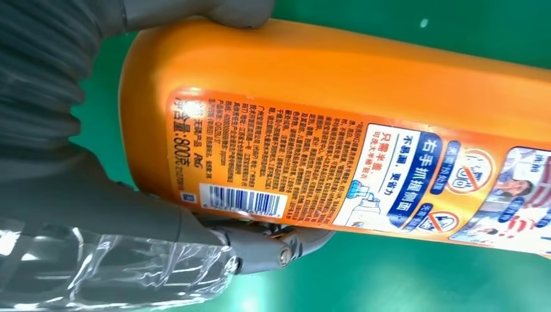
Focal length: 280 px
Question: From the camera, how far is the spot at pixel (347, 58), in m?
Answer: That's 0.083 m.

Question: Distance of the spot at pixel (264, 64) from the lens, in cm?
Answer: Estimated at 8.1 cm.

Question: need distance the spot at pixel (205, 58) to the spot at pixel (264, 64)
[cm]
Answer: ~1.7 cm

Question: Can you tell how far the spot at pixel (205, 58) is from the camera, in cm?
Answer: I'd say 8.0 cm.

